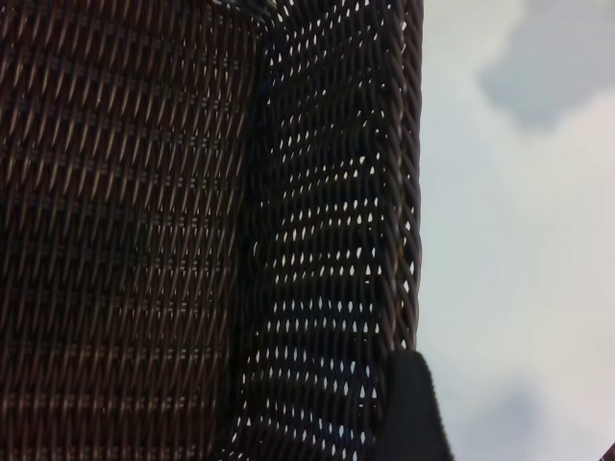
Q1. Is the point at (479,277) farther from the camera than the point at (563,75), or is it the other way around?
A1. The point at (563,75)

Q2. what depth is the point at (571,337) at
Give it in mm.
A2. 359 mm

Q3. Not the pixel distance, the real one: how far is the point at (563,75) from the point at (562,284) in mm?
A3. 159 mm

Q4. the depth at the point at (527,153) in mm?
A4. 355 mm

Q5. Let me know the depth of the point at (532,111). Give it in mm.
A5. 362 mm

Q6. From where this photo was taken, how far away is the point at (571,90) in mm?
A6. 386 mm

